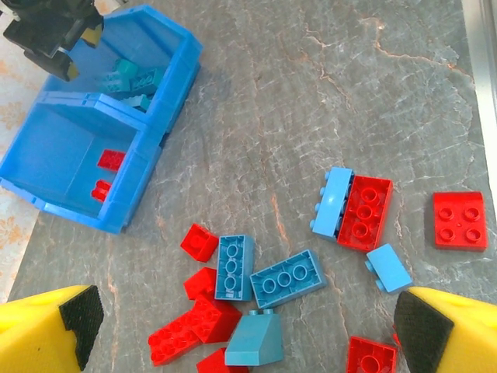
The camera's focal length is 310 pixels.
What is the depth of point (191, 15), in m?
0.567
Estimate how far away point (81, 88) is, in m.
0.545
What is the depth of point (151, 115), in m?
0.416
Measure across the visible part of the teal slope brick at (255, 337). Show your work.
Physical span ≈ 4.8 cm
Edge pixels: (230, 338), (282, 336)
Span in pixels = √((282 − 230)² + (338 − 336)²) = 52 px
